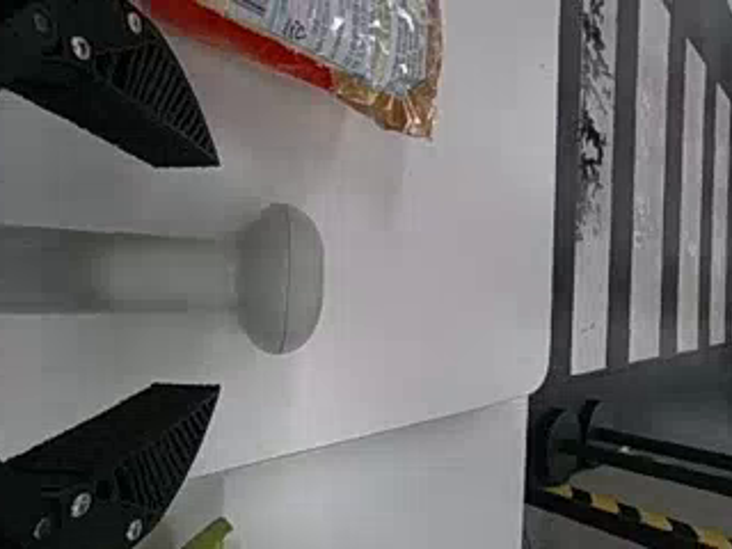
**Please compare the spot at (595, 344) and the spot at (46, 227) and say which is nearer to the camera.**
The spot at (46, 227)

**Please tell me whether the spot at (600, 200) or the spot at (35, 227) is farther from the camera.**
The spot at (600, 200)

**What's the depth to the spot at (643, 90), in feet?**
~9.2 ft

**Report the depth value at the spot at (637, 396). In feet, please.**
~9.2 ft

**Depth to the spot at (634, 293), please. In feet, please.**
~9.0 ft

